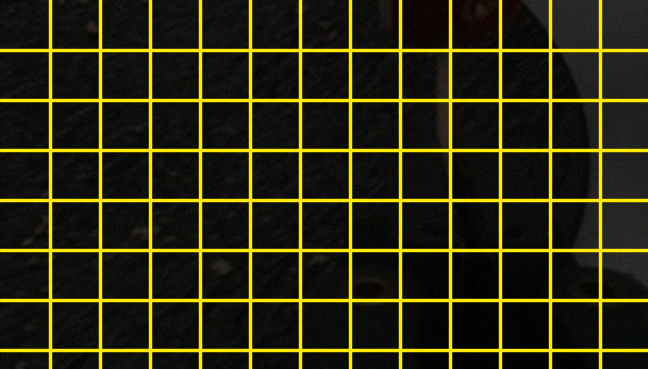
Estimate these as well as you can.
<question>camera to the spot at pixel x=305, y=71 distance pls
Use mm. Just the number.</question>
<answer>212</answer>
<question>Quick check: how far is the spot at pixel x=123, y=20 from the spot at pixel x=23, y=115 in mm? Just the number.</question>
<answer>48</answer>
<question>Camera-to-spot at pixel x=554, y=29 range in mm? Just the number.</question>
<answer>252</answer>
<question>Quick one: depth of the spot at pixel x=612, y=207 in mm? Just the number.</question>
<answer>199</answer>
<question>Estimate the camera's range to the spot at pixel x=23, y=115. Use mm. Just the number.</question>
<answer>188</answer>
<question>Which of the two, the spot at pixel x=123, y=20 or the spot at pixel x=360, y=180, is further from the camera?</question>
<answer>spot at pixel x=123, y=20</answer>
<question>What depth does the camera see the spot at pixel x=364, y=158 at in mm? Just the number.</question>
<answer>191</answer>
